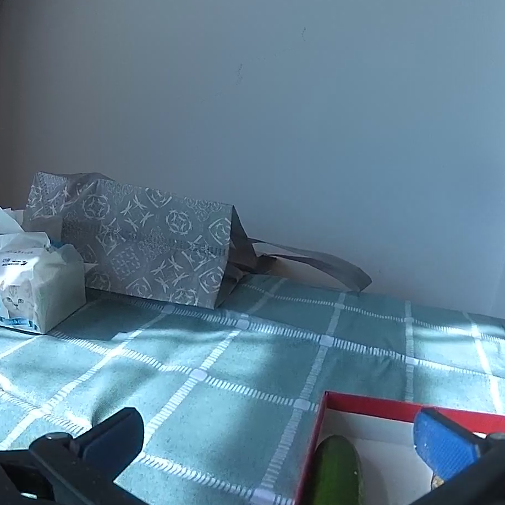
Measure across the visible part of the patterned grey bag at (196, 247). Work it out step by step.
Physical size ≈ 11.4 cm
Edge pixels: (184, 303), (208, 201)
Apparent size = √((208 − 184)² + (303 − 201)²) = 105 px
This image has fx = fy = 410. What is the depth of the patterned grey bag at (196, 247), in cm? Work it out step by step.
Depth = focal length × physical size ÷ apparent size = 410 × 11.4 ÷ 105 = 44.5 cm
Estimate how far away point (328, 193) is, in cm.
66.7
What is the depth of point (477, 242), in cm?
61.9
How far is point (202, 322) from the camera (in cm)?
43.2
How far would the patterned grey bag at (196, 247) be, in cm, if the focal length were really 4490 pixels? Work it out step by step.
Depth = focal length × physical size ÷ apparent size = 4490 × 11.4 ÷ 105 = 487.5 cm
